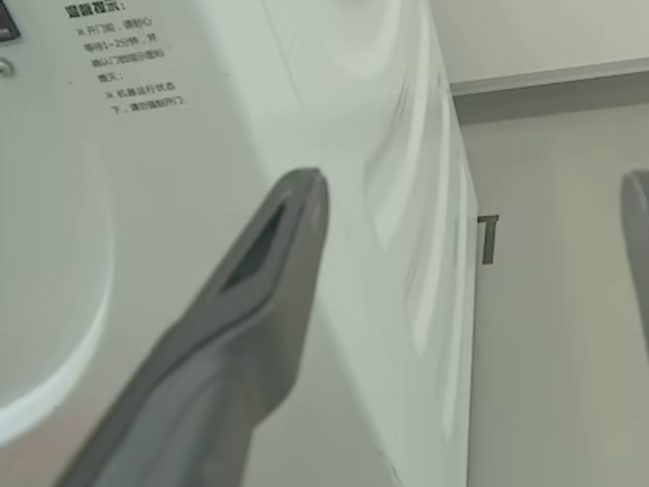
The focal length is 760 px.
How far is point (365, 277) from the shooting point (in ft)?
1.401

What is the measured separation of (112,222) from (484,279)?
54.9cm

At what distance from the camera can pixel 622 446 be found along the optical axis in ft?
2.035

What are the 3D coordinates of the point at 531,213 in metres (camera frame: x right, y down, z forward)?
(0.248, -0.036, 0.885)

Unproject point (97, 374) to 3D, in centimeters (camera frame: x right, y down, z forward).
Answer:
(-11.5, 6.6, 41.7)

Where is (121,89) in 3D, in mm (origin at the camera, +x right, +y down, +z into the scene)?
(-77, -60, 304)

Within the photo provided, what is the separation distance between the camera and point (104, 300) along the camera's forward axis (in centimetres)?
38.8

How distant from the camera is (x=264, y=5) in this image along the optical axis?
12.93 inches

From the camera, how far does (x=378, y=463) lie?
44.2 cm

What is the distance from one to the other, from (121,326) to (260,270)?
311 millimetres

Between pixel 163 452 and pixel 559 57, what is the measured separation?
954 millimetres

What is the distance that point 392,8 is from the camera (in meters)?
0.582

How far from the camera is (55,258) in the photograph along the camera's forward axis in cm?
39.9

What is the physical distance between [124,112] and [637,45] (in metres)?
0.784

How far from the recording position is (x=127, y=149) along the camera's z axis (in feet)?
1.056

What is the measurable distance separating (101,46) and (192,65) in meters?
0.034

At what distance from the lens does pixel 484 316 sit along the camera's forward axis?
0.782 m

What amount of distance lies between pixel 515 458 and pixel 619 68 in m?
0.545
